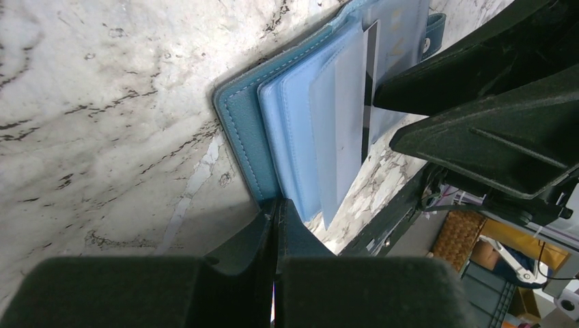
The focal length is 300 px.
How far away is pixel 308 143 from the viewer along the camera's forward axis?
13.5cm

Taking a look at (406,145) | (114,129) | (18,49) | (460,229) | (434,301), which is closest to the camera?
(434,301)

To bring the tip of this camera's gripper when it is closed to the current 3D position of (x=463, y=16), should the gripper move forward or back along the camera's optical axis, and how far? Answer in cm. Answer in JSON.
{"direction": "forward", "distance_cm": 10.9}

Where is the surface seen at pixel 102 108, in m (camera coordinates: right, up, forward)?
(-0.050, 0.016, 0.077)

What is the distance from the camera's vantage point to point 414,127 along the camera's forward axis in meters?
0.14

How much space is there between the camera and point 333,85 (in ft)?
0.44

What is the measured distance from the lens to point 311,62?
4.52 inches

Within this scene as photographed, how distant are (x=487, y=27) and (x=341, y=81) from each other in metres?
0.09

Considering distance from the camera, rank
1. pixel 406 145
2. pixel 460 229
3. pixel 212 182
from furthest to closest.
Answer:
pixel 460 229, pixel 406 145, pixel 212 182

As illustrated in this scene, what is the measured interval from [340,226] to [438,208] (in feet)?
0.96

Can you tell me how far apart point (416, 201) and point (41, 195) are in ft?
1.39

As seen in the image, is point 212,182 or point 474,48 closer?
point 212,182

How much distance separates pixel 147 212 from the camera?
10.1cm

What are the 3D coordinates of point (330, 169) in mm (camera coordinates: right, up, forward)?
(21, -1, 164)

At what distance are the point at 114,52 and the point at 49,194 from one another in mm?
40

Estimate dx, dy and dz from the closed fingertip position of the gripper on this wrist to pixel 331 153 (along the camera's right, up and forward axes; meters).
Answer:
(0.028, 0.026, 0.008)

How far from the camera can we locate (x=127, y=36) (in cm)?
7.5

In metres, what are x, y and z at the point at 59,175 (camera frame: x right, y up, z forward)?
(-0.060, -0.002, 0.076)

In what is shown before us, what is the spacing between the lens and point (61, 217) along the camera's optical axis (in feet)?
0.26

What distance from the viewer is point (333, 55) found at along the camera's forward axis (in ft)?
0.41

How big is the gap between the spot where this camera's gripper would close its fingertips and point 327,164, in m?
0.03

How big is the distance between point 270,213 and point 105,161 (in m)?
0.06

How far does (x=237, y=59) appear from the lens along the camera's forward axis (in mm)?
103

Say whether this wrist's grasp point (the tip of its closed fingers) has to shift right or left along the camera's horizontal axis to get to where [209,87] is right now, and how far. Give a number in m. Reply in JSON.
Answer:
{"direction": "left", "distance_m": 0.020}

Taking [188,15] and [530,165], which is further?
[530,165]

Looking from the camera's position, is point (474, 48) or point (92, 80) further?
point (474, 48)

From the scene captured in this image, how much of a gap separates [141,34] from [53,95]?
0.03m
